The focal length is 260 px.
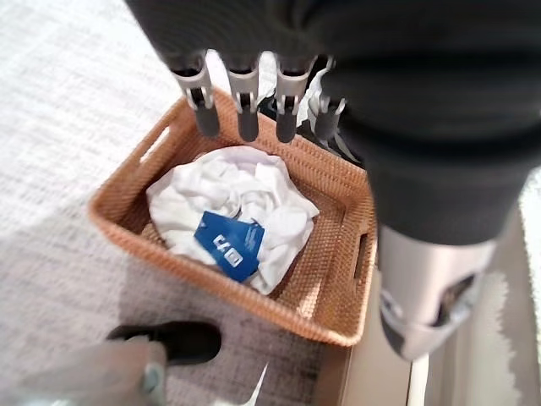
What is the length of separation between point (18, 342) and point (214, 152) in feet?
1.478

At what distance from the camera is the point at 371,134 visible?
7.0cm

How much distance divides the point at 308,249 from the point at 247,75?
43.3 centimetres

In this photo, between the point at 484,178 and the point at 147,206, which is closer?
the point at 484,178

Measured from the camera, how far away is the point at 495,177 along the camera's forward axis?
0.213 feet

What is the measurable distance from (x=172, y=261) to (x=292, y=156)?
29.0 centimetres

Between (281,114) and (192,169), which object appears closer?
(281,114)

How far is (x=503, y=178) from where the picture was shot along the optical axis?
6.5cm

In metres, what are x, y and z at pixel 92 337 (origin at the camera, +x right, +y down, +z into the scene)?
(-0.311, 0.204, 0.444)

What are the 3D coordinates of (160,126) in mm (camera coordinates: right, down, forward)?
(-187, -148, 424)

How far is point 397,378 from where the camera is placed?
0.357 m

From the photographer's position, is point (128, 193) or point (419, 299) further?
point (128, 193)

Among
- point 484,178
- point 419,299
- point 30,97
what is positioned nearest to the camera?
point 484,178

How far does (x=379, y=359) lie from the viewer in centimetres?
37.5

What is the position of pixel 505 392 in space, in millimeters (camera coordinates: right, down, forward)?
(260, 197, 289)

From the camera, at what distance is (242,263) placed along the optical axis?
0.413m

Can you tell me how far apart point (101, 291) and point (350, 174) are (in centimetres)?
50.2

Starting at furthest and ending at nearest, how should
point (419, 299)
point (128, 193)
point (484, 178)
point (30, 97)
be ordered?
point (30, 97) → point (128, 193) → point (419, 299) → point (484, 178)

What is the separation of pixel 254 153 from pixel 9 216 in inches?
18.54

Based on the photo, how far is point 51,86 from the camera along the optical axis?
1.979 ft

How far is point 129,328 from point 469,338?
1.751 ft

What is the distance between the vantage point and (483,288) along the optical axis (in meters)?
0.378

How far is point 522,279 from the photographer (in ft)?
1.118
